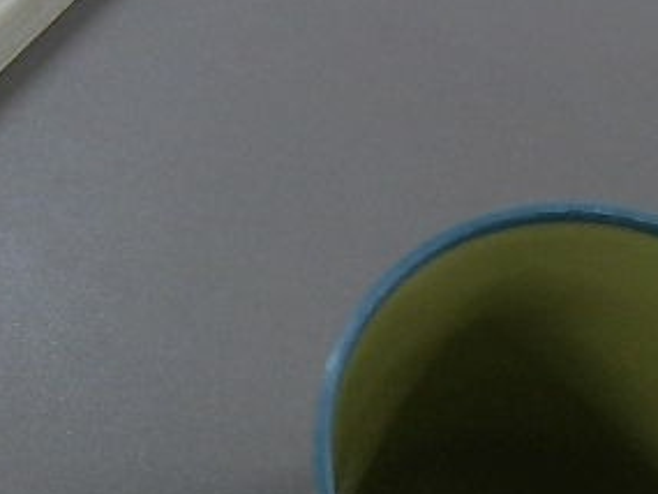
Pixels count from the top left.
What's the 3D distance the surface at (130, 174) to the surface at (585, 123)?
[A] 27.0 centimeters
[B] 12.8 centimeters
[B] 12.8 centimeters
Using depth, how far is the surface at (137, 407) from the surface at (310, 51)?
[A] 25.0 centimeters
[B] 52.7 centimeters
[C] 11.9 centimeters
[C] 11.9 centimeters
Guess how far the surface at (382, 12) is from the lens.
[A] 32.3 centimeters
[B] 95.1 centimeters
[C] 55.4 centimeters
[A] 32.3 centimeters
